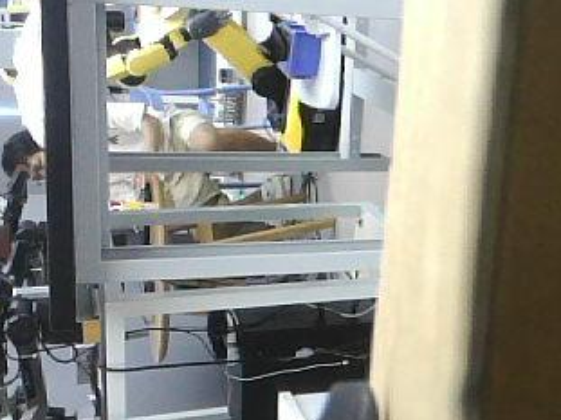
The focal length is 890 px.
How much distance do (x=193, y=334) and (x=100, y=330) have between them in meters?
0.713

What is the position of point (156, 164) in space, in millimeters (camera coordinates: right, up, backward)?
(-310, 114, -2304)

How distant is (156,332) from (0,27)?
1.065 m

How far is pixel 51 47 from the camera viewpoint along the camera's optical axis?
5.158 feet

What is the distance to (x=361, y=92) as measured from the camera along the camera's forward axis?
281.3 centimetres

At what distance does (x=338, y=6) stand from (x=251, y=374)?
0.977 meters

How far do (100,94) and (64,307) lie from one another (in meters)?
0.389

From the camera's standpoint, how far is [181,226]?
276.7 centimetres

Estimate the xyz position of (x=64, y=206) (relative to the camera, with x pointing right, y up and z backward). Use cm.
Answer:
(-37.7, 0.6, -163.2)

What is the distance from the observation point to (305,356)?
225.8 centimetres

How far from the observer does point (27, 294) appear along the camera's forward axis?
83.87 inches

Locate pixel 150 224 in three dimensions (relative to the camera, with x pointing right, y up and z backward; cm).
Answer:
(-37.1, -4.2, -263.7)

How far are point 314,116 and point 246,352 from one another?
828 mm

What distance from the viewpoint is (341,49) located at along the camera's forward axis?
7.748 ft

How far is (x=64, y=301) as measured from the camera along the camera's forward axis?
5.464 ft

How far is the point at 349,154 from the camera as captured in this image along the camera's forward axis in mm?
2916

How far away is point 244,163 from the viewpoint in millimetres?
2636
